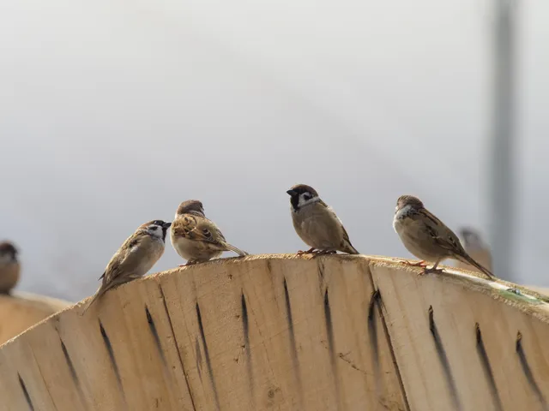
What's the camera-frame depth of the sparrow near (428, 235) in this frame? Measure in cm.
108.6 cm.
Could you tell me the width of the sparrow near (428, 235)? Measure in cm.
5.7 cm.
